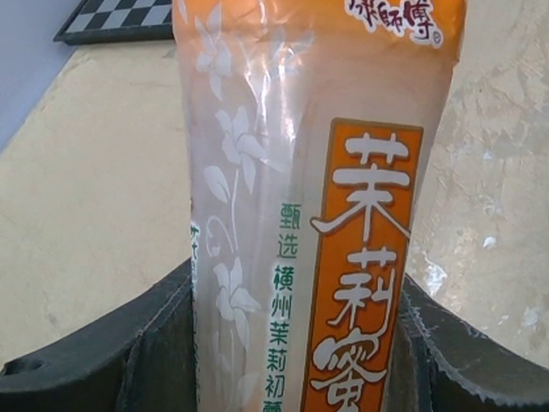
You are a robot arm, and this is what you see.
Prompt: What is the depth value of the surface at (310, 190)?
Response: It's roughly 89 mm from the lens.

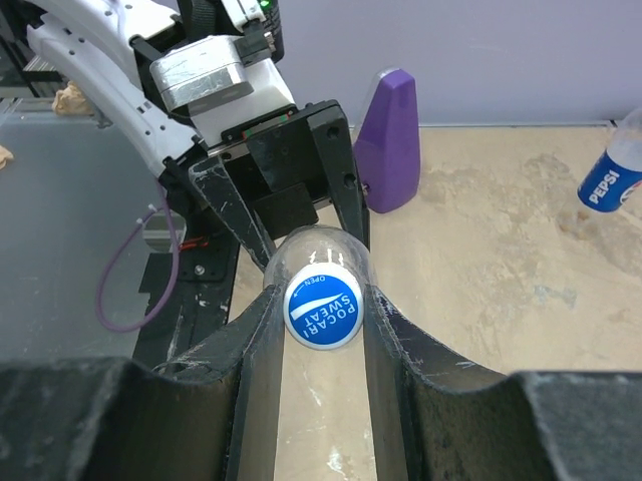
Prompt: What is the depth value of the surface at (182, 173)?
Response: It's roughly 474 mm from the lens.

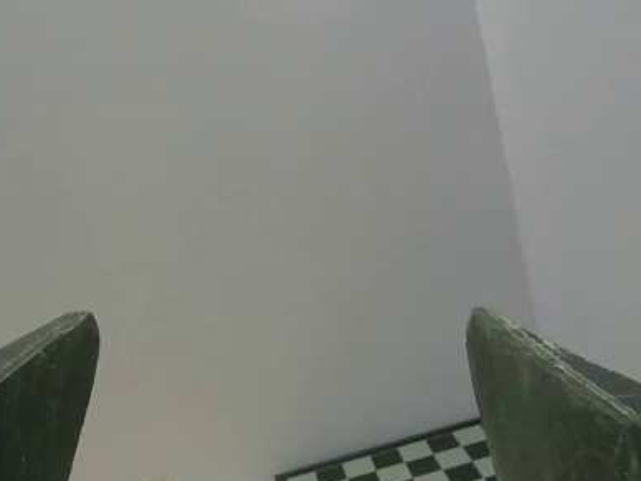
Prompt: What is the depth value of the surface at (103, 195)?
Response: It's roughly 717 mm from the lens.

